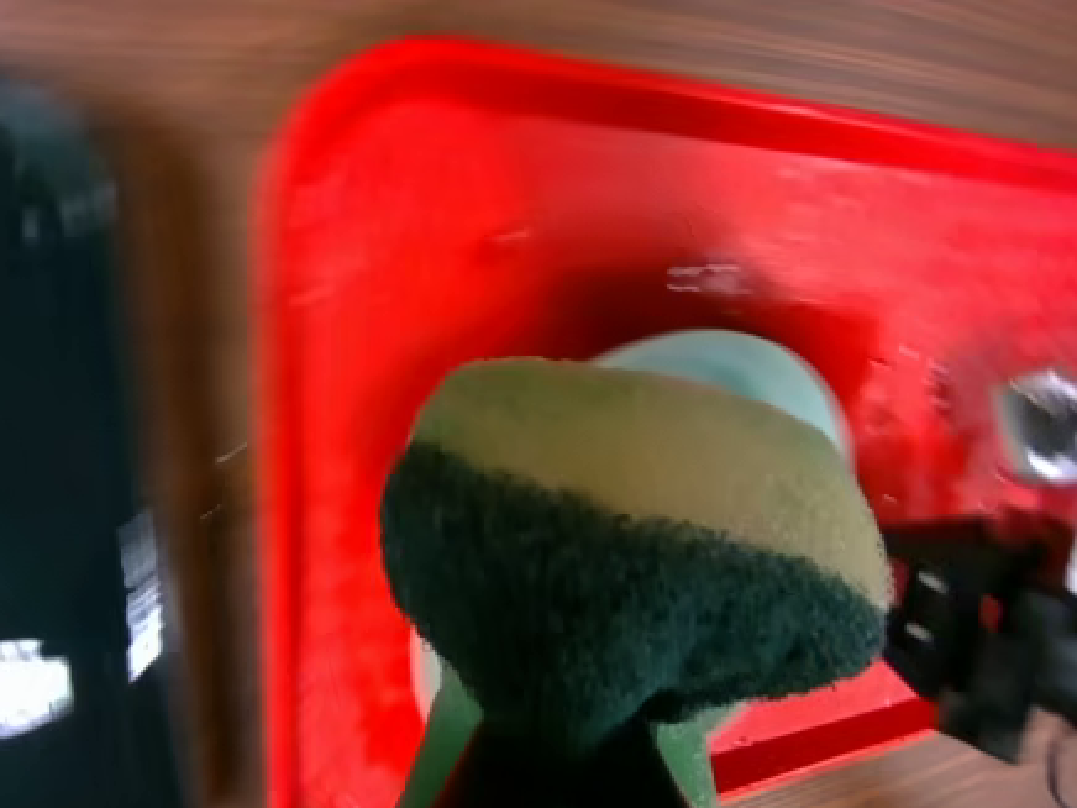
Ignore everything else; how wide is the sponge at 638,559? Answer in inches. Return JSON. -> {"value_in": 1.9}
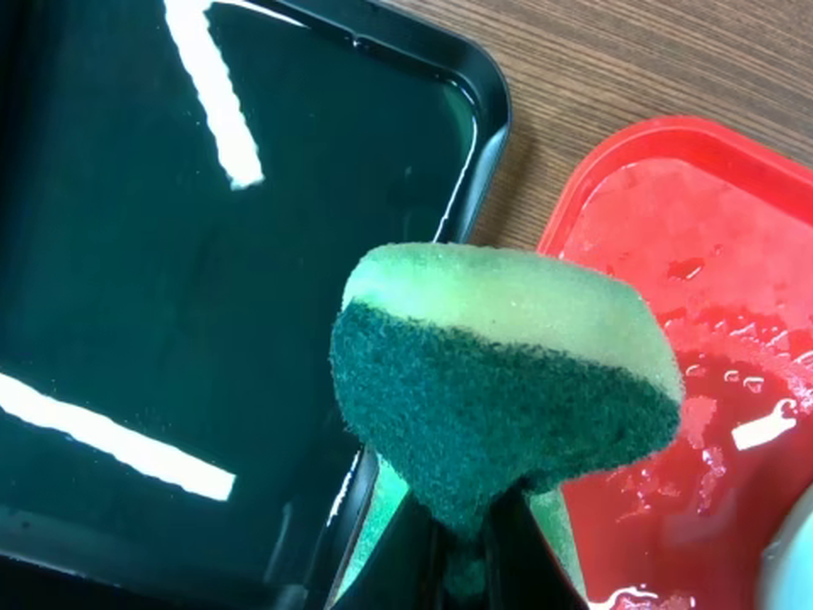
Ignore everything else; how wide is the green sponge at 508,388? Answer in inches. Return JSON. -> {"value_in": 1.9}
